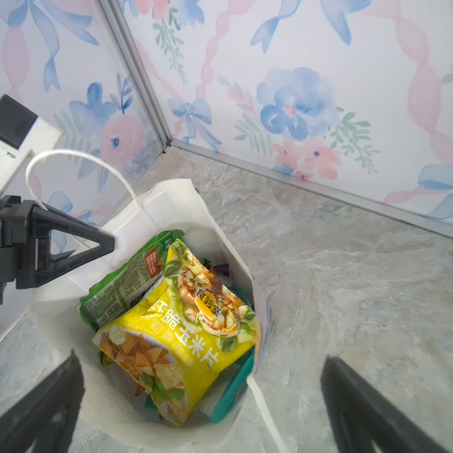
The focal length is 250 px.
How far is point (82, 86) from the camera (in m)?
0.563
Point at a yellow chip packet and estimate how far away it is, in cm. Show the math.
Location: (186, 332)
Edges: (135, 380), (222, 284)
Apparent span = sqrt((222 - 135)^2 + (380 - 284)^2) = 130 px
Physical span ≈ 13.0 cm
Distance from the camera = focal length * physical span / apparent span = 250 * 13.0 / 130 = 25.0 cm
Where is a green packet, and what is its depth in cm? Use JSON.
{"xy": [113, 295], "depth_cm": 28.0}
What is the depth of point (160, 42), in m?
0.548
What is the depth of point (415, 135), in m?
0.386
